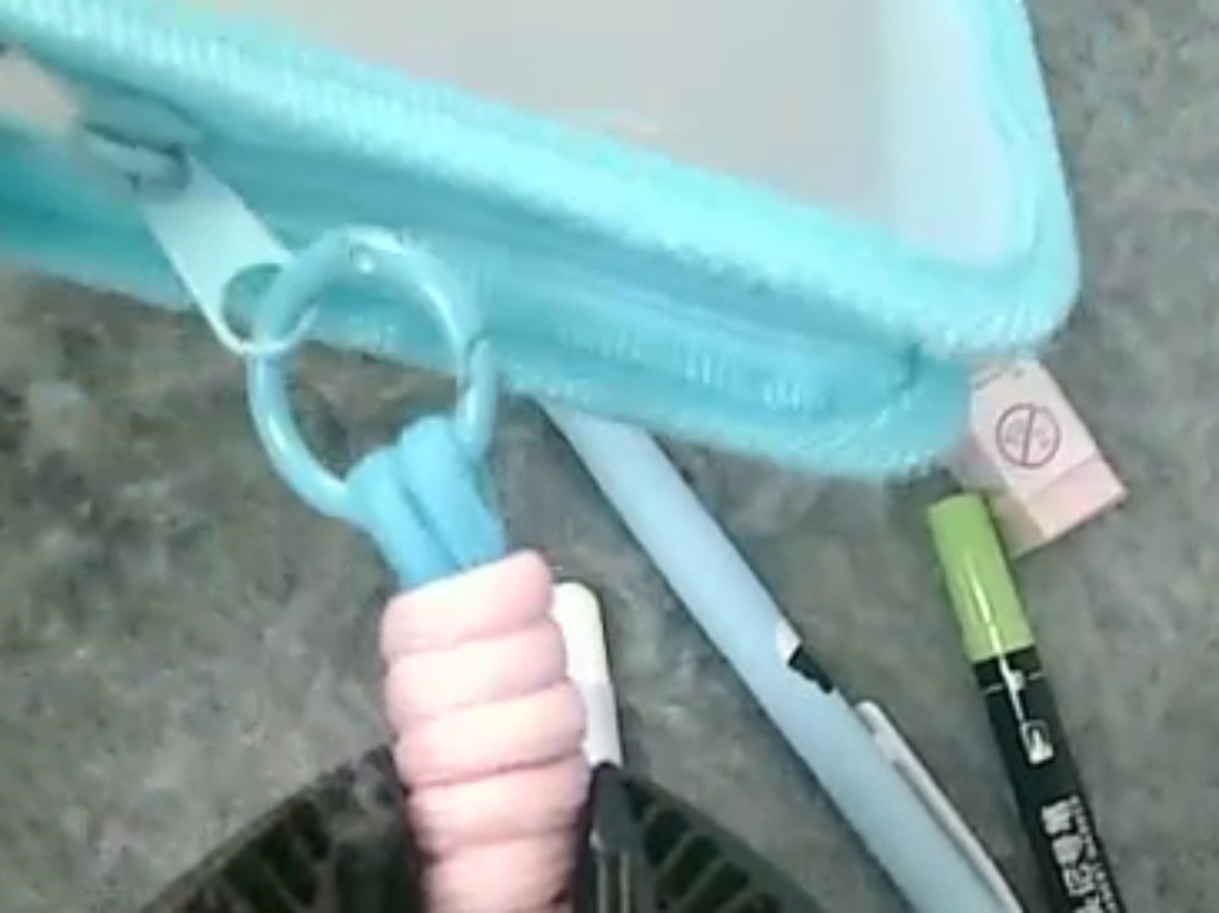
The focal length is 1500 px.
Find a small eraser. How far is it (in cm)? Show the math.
Position in the image: (1034, 454)
Edges: (972, 488), (1080, 416)
Size in pixels = √((1080 − 972)² + (488 − 416)²) = 130 px
Actual size ≈ 2.2 cm
Distance from the camera = focal length × actual size ÷ size in pixels = 1500 × 2.2 ÷ 130 = 25.4 cm
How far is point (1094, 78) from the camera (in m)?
0.265
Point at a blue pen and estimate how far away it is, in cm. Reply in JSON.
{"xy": [950, 884], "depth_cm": 22.3}
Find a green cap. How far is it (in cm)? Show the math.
Position in the image: (967, 538)
Edges: (952, 502), (1001, 650)
Size in pixels = √((1001 − 952)² + (650 − 502)²) = 156 px
Actual size ≈ 2.5 cm
Distance from the camera = focal length × actual size ÷ size in pixels = 1500 × 2.5 ÷ 156 = 24.0 cm
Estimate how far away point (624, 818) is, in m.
0.128
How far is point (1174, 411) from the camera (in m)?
0.252
